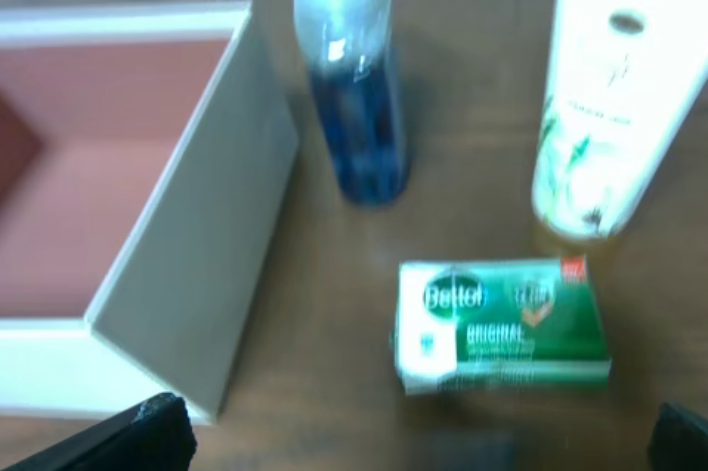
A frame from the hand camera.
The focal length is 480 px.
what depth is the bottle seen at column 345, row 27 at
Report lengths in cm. approximately 20.3 centimetres
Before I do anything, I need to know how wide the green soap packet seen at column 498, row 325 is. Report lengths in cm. approximately 5.3 centimetres
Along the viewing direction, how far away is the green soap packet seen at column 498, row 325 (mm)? approximately 198 millimetres
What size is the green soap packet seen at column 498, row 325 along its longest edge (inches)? approximately 3.3 inches
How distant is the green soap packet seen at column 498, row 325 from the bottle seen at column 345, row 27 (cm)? approximately 14.1 centimetres
